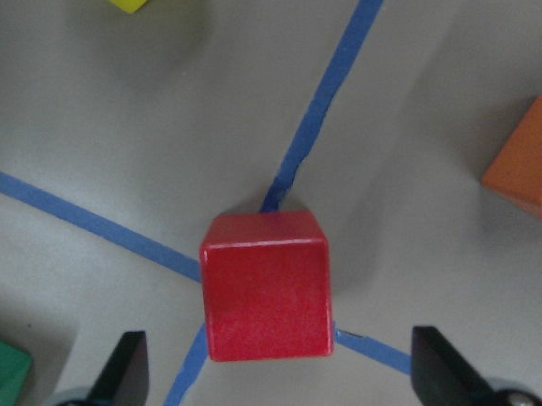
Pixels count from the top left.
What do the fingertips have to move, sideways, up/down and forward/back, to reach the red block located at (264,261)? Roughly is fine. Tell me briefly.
Approximately 0 cm to the left, 3 cm up and 1 cm forward.

